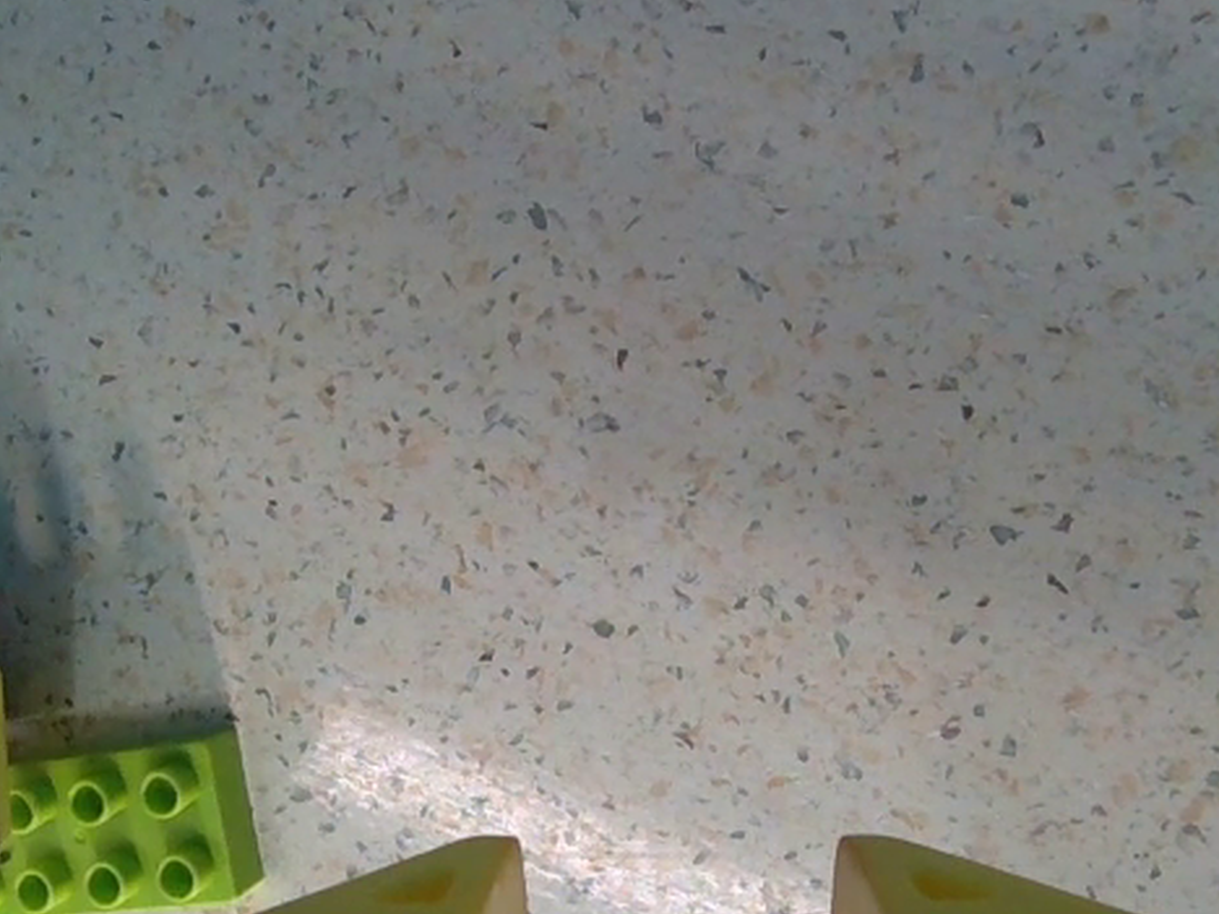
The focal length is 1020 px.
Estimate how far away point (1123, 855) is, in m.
0.17
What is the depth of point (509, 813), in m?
0.19
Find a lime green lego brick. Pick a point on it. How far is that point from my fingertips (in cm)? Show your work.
Where the fingertips would meet: at (678, 889), depth ≈ 9.3 cm
Lime green lego brick: at (147, 826), depth ≈ 19.5 cm
Ahead = object depth - fingertip depth = 19.5 - 9.3 = 10.2 cm
Right of the fingertips ≈ -10.1 cm
Down from the fingertips ≈ 2.6 cm
Total distance = sqrt(ahead^2 + right^2 + down^2) = sqrt(10.2^2 + (-10.1)^2 + 2.6^2) = 14.6 cm
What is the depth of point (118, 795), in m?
0.19
